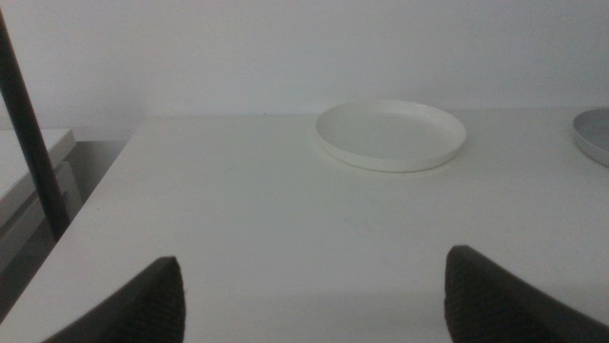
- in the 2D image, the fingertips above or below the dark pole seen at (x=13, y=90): Below.
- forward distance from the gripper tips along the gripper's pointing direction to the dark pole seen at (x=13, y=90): 281 mm.
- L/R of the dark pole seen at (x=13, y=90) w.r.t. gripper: Left.
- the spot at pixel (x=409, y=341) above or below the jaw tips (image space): Below.
